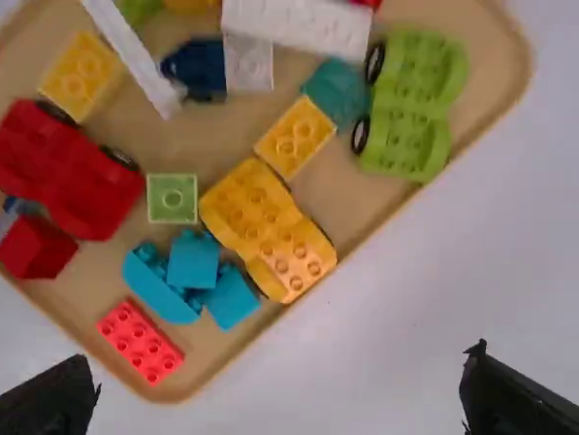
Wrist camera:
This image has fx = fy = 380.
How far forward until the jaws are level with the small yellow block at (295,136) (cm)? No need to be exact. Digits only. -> 18
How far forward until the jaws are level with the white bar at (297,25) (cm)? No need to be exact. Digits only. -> 20
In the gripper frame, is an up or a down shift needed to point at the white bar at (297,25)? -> up
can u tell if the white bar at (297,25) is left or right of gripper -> right
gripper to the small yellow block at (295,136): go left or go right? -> right
